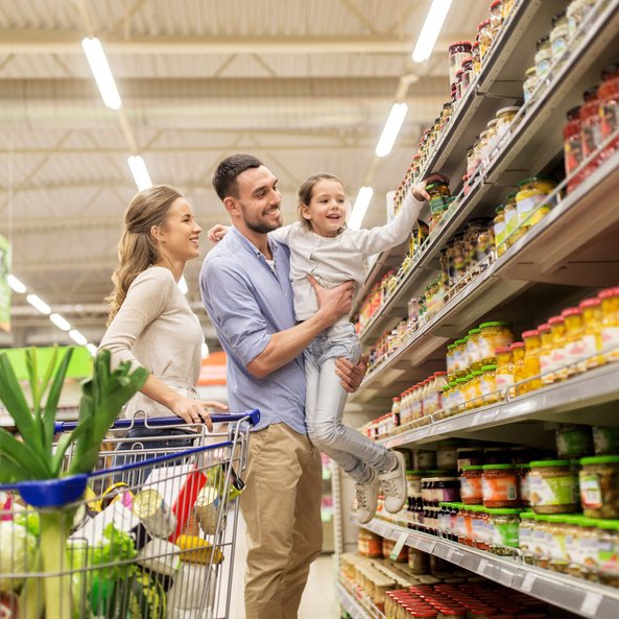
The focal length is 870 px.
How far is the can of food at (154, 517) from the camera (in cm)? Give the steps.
Edge pixels: (136, 493), (170, 537)
Real size ≈ 11.7 cm
Size in the image = √((170 - 136)² + (537 - 493)²) = 56 px
Distance = focal length · real size / size in the image = 870 · 11.7 / 56 = 181.8 cm
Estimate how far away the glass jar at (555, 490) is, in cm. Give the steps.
Edge pixels: (552, 459), (552, 514)
Real size ≈ 13.3 cm
Size in the image = 514 - 459 = 55 px
Distance = focal length · real size / size in the image = 870 · 13.3 / 55 = 210.4 cm
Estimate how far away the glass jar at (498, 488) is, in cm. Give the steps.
Edge pixels: (500, 463), (500, 508)
Real size ≈ 13.0 cm
Size in the image = 508 - 463 = 45 px
Distance = focal length · real size / size in the image = 870 · 13.0 / 45 = 251.3 cm
